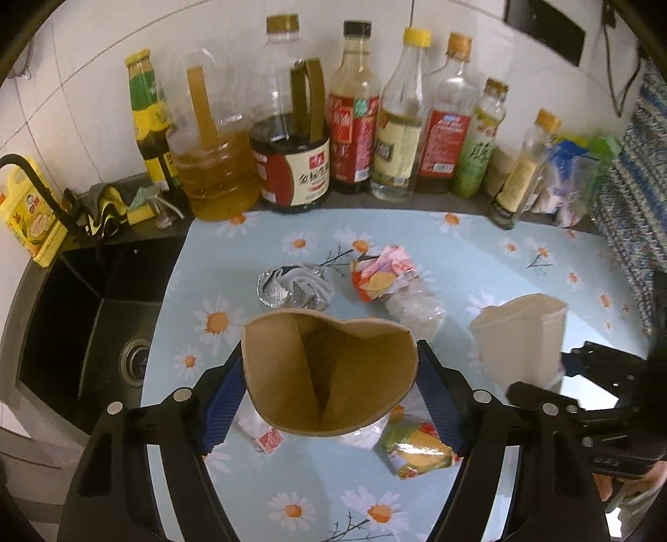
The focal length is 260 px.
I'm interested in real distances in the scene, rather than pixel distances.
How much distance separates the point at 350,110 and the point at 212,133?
16.2 centimetres

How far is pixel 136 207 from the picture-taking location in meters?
0.325

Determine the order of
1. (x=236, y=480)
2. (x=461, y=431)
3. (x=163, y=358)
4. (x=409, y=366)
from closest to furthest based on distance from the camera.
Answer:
(x=461, y=431) → (x=409, y=366) → (x=236, y=480) → (x=163, y=358)

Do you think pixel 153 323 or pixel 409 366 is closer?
pixel 409 366

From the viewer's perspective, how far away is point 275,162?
0.894 ft

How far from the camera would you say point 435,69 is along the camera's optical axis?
0.740 feet

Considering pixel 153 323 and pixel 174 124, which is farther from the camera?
pixel 153 323

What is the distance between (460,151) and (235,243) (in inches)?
13.36

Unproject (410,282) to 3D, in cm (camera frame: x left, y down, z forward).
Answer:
(-7.3, 0.3, 24.1)

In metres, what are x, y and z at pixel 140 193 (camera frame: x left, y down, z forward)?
(0.347, -0.152, 0.345)

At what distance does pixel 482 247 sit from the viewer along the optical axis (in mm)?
318

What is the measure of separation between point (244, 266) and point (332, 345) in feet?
0.693

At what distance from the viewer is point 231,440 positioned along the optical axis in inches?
7.36

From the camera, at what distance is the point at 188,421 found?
62 millimetres

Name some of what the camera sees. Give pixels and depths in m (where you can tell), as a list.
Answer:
- squashed brown paper cup (329, 375): 0.117 m
- black sink (83, 334)
- daisy-print tablecloth (458, 242): 0.321 m
- yellow detergent bottle (28, 217)
- crumpled foil wrapper (291, 288): 0.184 m
- small sachet (266, 438): 0.161 m

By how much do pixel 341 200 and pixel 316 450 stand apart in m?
0.314

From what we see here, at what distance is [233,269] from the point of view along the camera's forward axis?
29.1cm

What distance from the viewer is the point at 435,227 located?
334mm
